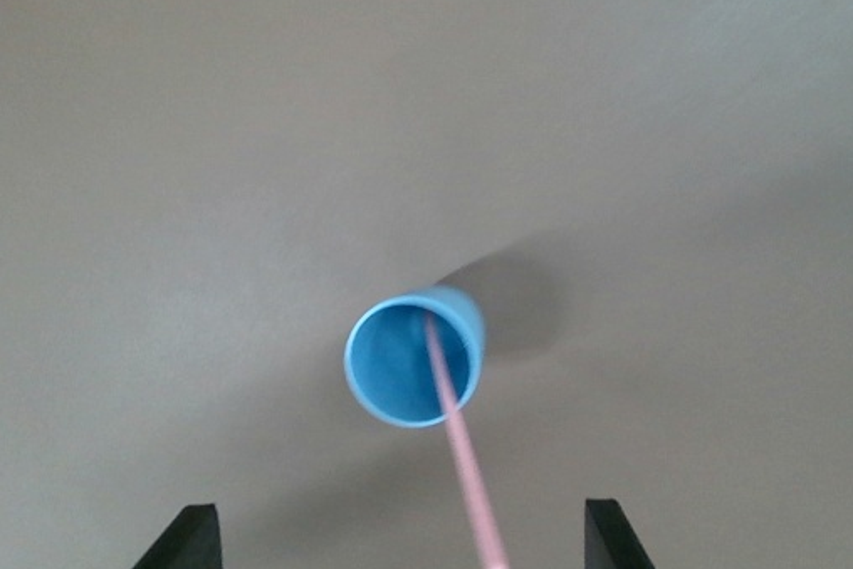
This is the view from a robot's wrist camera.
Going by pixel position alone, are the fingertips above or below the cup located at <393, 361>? below
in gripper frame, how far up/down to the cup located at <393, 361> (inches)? down by 1.1 inches
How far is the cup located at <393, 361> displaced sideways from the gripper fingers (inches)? left by 0.9 inches
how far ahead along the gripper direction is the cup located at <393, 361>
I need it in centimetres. 28.1 centimetres
